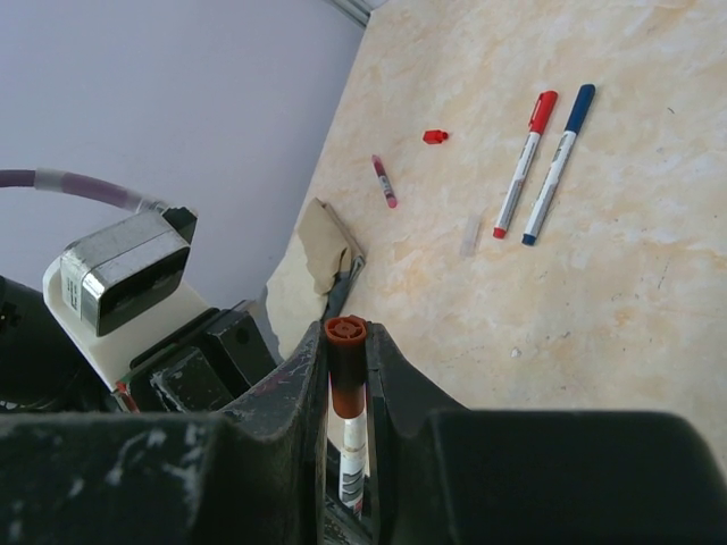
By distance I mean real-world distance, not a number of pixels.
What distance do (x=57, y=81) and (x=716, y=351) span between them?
0.814 metres

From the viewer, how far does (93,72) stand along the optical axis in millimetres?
656

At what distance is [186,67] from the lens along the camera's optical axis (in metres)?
0.722

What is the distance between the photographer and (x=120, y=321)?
18.8 centimetres

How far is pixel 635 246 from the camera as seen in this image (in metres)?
0.300

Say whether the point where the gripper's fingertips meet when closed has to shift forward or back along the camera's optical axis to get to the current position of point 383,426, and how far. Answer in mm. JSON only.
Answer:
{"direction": "back", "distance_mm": 73}

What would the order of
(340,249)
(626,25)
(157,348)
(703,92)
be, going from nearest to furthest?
(157,348) → (703,92) → (626,25) → (340,249)

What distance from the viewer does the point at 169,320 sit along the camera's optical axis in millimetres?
207

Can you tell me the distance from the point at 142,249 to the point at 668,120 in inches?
13.58

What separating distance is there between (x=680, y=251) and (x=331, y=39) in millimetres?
769

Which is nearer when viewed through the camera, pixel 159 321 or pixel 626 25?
pixel 159 321

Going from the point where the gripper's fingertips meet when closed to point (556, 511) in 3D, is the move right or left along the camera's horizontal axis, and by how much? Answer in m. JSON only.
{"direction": "right", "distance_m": 0.017}

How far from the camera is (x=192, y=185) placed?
744mm

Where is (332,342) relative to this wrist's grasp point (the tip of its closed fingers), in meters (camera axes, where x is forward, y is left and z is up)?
(-0.017, 0.006, 0.001)

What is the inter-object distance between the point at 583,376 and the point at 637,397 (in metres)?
0.037

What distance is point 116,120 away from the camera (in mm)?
677

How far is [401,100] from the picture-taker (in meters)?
0.625

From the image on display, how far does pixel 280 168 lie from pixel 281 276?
23.4 centimetres

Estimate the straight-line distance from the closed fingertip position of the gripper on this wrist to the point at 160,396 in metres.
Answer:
0.095

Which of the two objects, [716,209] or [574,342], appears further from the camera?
[574,342]

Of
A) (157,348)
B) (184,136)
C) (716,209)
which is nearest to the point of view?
(157,348)

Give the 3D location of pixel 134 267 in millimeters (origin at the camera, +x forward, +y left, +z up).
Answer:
(165, 85, 3)

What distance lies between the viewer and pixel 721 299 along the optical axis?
0.252 m

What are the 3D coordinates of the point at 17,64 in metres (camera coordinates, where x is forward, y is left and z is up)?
(0.608, 0.477, 0.293)

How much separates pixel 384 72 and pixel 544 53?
0.323m

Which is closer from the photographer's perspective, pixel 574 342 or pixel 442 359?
pixel 574 342

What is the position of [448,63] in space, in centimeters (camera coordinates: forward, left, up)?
(56.2, -10.8, 27.1)
